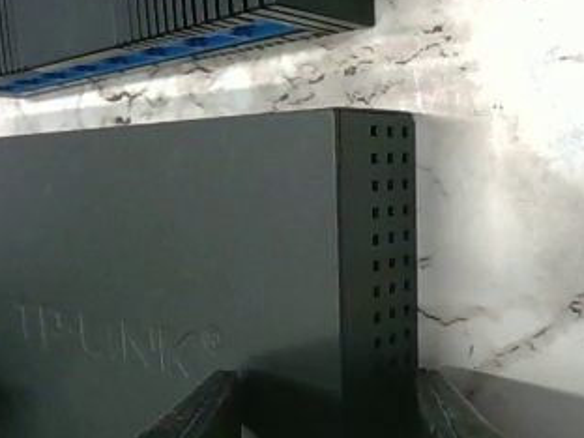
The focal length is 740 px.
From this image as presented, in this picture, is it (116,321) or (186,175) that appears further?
(116,321)

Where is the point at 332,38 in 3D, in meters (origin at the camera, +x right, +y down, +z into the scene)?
(0.009, -0.038, 0.159)

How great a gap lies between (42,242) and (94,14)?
2.39 inches

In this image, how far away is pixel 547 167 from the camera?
0.420 feet

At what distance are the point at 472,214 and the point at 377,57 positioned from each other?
38 millimetres

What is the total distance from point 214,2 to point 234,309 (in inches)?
2.30

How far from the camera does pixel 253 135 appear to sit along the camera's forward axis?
14.1cm

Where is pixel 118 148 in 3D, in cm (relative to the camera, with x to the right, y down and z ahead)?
(-3.8, -1.5, 17.0)

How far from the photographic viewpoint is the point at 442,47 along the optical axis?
141 mm

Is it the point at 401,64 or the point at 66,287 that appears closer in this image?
the point at 401,64

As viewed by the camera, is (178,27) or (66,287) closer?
(178,27)

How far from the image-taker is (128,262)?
0.171 metres

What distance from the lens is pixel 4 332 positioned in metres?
0.215

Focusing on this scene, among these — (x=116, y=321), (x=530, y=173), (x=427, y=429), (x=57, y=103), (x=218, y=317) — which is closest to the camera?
(x=427, y=429)

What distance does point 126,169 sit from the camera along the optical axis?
16.8 cm

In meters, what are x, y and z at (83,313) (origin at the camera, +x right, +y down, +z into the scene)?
(-0.051, 0.024, 0.185)

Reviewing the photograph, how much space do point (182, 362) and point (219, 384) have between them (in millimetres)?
30

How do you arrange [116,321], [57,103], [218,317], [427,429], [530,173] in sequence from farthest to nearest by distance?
[57,103] → [116,321] → [218,317] → [530,173] → [427,429]

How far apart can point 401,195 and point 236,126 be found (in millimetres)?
34

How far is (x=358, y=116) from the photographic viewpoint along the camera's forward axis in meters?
0.131

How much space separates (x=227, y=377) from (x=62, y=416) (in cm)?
8.0

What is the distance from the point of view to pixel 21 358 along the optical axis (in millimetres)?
210

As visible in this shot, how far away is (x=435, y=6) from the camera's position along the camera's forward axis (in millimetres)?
141
